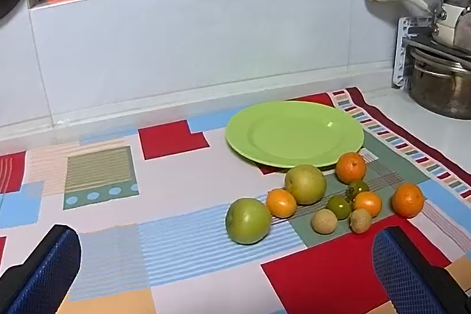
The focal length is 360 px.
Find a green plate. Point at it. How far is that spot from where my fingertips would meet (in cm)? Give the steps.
Where the fingertips would meet: pixel (225, 218), depth ≈ 13.1 cm
Green plate: pixel (280, 134), depth ≈ 57.7 cm
Forward = object depth − fingertip depth = 57.7 − 13.1 = 44.6 cm
Right of the fingertips ≈ 8.9 cm
Down from the fingertips ≈ -2.1 cm
Distance = √(forward² + right² + down²) = √(44.6² + 8.9² + (-2.1)²) = 45.5 cm
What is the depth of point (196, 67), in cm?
61.6
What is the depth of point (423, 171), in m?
0.46
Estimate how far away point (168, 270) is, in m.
0.34
